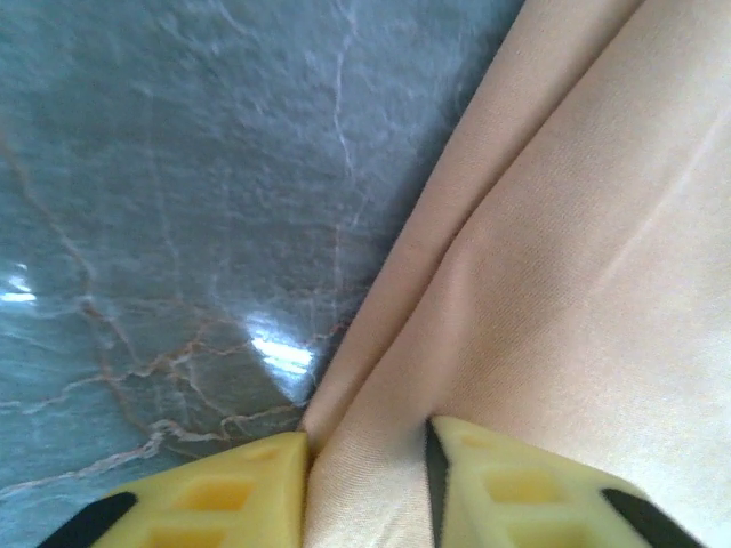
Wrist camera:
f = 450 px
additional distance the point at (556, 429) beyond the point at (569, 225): 2.6 centimetres
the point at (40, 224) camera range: 5.9 centimetres
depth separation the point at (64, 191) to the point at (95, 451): 2.1 centimetres
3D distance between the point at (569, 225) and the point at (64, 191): 8.3 centimetres
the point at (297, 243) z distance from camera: 7.2 centimetres
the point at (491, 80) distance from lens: 7.0 centimetres
